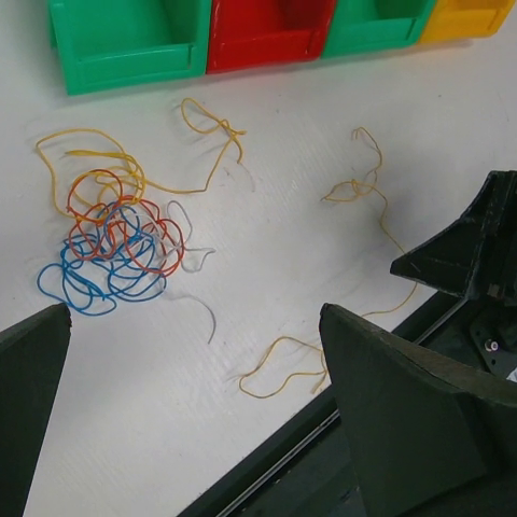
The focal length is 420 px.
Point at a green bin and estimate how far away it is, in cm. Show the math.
Pixel: (142, 51)
Opposite edges: (56, 47), (207, 47)
Span in the image = 207 − 56 = 151 px
Actual span ≈ 12.1 cm
Depth = focal length × actual span ÷ span in the image = 420 × 12.1 ÷ 151 = 33.7 cm
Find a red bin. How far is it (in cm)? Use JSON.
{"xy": [276, 37], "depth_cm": 36.9}
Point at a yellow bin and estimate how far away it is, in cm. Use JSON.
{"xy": [456, 18], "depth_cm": 43.7}
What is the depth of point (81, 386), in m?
0.352
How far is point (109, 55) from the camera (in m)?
0.324
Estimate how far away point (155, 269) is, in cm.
37.4
